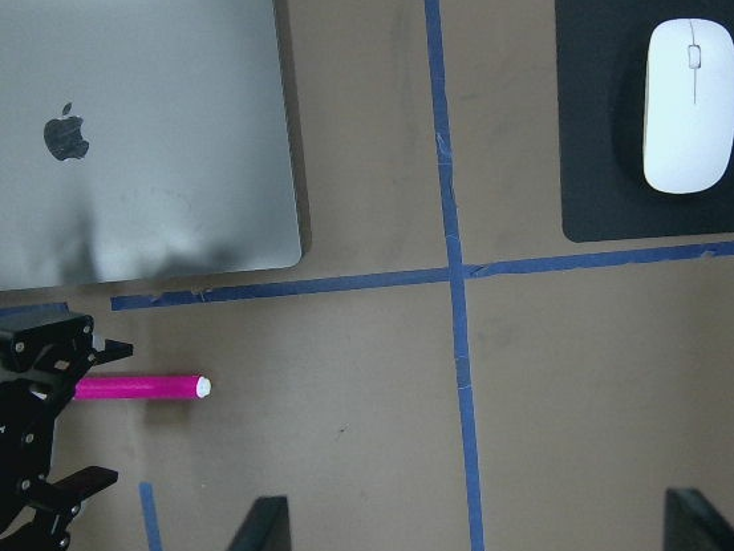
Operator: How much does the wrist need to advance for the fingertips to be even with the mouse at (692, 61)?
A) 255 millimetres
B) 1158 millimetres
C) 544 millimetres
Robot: A
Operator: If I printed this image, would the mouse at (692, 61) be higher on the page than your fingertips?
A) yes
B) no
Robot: A
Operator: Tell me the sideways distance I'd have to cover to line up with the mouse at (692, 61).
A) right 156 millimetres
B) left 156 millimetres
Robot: A
